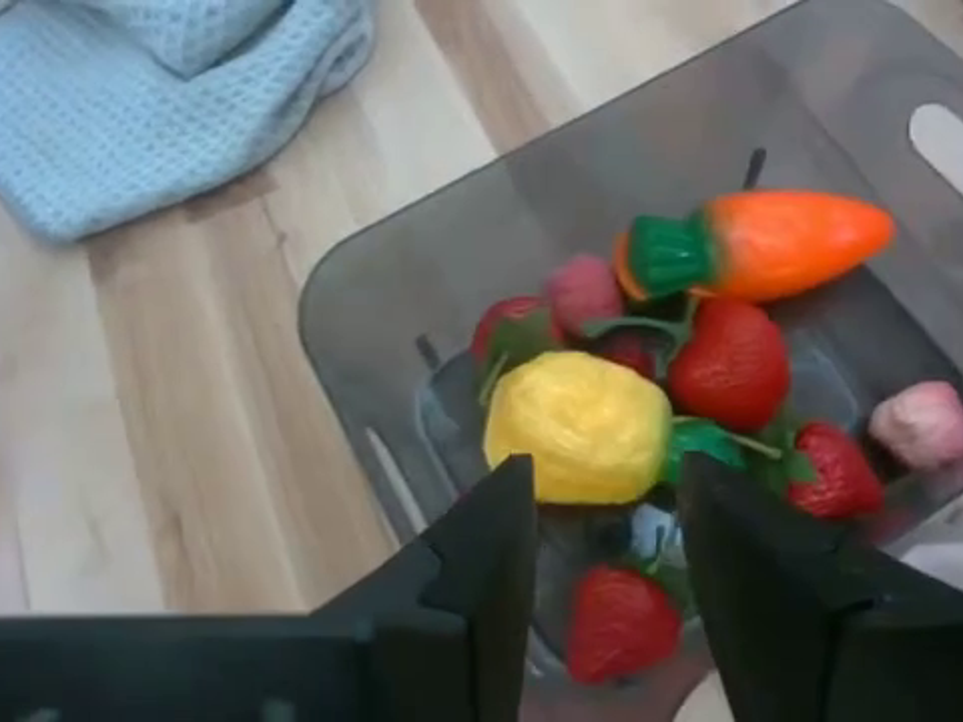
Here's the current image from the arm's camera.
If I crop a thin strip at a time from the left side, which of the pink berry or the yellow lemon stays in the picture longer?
the pink berry
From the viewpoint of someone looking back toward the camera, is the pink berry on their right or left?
left
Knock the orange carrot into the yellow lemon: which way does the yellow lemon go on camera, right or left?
left
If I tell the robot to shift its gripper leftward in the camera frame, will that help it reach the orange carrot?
no
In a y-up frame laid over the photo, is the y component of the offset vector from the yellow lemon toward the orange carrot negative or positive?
positive
